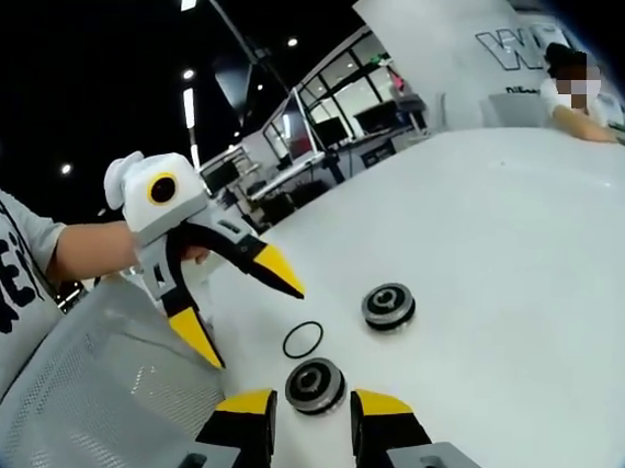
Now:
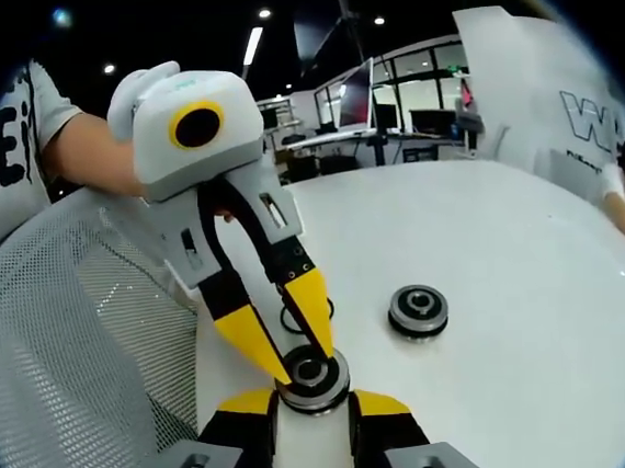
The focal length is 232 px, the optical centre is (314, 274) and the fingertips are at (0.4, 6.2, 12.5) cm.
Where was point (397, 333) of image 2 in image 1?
[376, 330]
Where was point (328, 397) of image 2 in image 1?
[325, 397]
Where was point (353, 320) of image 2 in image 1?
[337, 331]
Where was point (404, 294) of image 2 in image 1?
[370, 298]
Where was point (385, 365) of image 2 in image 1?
[371, 360]
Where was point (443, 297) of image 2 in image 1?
[404, 286]
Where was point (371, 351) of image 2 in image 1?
[357, 351]
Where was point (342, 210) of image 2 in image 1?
[315, 240]
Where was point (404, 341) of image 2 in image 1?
[383, 335]
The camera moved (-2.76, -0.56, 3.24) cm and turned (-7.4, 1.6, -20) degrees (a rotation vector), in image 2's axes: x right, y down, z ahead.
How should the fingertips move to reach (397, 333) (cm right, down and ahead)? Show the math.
In image 1: (376, 330)
Lens distortion: too large to triangulate
Estimated depth ≈ 14.9 cm
Right of the camera ≈ 5.7 cm
Down from the camera ≈ 4.1 cm
From the fingertips = (right, down, depth) - fingertips = (5.7, 4.1, 14.9) - (0.4, 6.2, 12.5) = (5.3, -2.1, 2.4) cm
Is that point where the fingertips would close? no
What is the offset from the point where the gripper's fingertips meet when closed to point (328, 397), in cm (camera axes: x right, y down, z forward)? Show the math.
In image 1: (325, 397)
Lens distortion: too large to triangulate
Estimated depth ≈ 10.6 cm
Right of the camera ≈ 0.7 cm
Down from the camera ≈ 6.2 cm
From the fingertips = (right, down, depth) - fingertips = (0.7, 6.2, 10.6) - (0.4, 6.2, 12.5) = (0.3, 0.0, -1.9) cm
Is that point where the fingertips would close? yes
